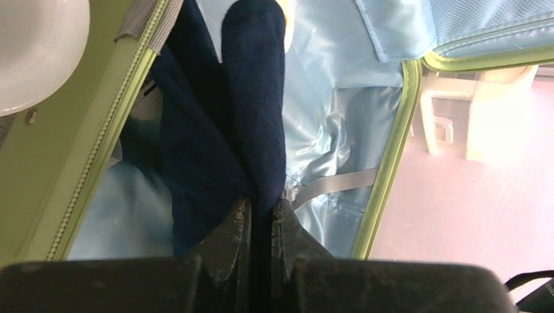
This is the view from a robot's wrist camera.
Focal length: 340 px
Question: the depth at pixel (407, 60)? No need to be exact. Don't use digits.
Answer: Forty-four centimetres

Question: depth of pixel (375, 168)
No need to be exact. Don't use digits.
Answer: Forty-eight centimetres

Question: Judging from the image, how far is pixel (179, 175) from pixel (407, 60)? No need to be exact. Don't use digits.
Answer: Thirty-eight centimetres

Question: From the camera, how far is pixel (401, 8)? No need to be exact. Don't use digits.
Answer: Thirty-six centimetres

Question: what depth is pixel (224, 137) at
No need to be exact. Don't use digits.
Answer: Fifteen centimetres

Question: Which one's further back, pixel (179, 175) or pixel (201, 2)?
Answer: Pixel (201, 2)

